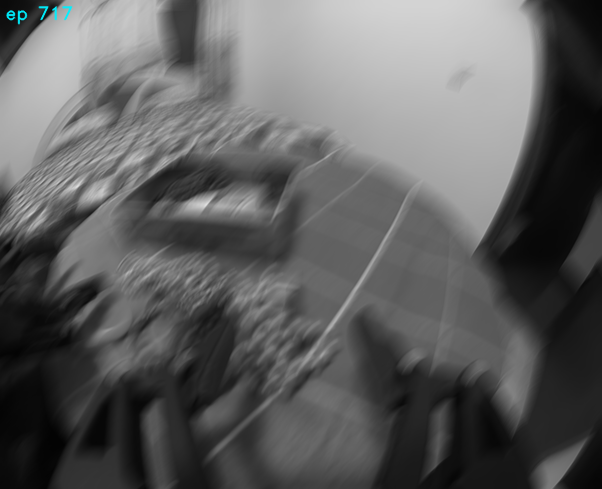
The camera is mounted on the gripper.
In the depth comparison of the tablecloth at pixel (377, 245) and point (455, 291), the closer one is point (455, 291).
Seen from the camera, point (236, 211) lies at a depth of 28.8 centimetres.
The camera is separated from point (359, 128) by 142.7 centimetres.
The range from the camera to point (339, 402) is 12.4 centimetres.
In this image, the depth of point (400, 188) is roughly 36.8 centimetres.
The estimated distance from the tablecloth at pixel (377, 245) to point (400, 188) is 18.5 centimetres.
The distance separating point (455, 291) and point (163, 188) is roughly 40.7 centimetres.
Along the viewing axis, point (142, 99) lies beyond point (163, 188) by 111.1 centimetres.
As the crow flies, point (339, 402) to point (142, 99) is 247.9 centimetres.
